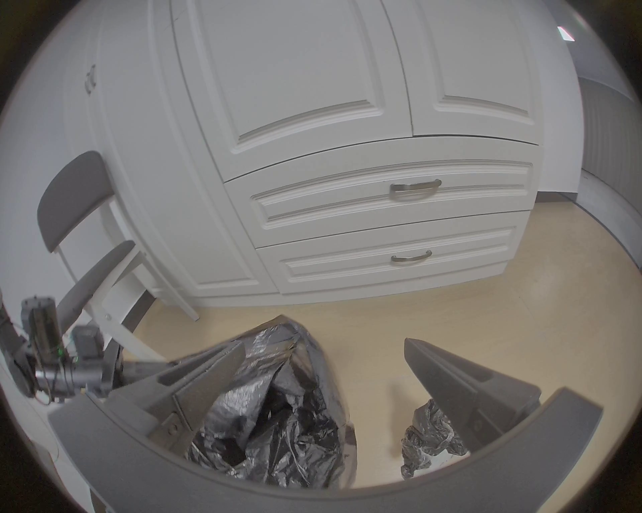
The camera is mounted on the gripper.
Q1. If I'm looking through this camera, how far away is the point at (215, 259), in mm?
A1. About 484 mm.

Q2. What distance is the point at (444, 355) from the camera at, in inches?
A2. About 2.5 in.

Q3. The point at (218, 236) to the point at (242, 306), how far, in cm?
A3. About 33.5 cm.

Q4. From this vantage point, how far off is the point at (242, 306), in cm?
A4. About 64.5 cm.

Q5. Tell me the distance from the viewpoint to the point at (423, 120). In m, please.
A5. About 0.233 m.

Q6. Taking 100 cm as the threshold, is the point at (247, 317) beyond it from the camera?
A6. No.

